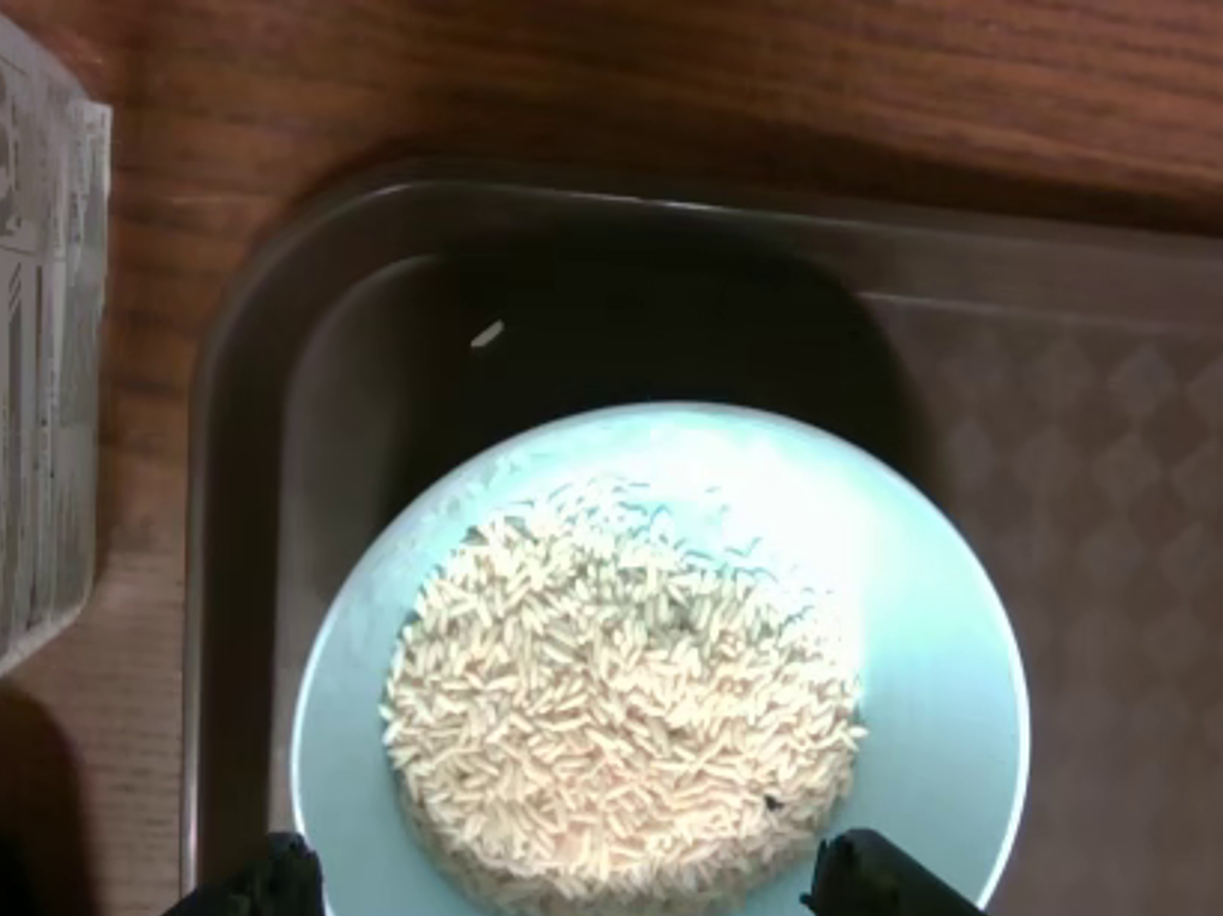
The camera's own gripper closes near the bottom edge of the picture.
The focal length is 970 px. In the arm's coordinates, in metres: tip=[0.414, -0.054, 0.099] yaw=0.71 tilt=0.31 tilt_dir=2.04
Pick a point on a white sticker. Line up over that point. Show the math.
White sticker: pixel (4, 344)
Going straight down, the gripper lands at: (519, 638)
Offset right in the picture ~ -0.077 m
Offset up in the picture ~ 0.053 m
Picture right, in the arm's axes = (cos(yaw), sin(yaw)) = (cos(0.71), sin(0.71)) = (0.758, 0.652)
Picture up, in the arm's axes = (-sin(yaw), cos(yaw)) = (-0.652, 0.758)
Move = offset right * picture right + offset up * picture up = -0.077 * (0.758, 0.652) + 0.053 * (-0.652, 0.758) = (-0.093, -0.010) m
Target = tip + move = (0.414, -0.054) + (-0.093, -0.010) = (0.321, -0.064) m
Distance to move = sqrt((-0.093)**2 + (-0.010)**2) = 0.094 m
Lined up before the move (within 0.02 m)? 0.094 >= 0.02, so no
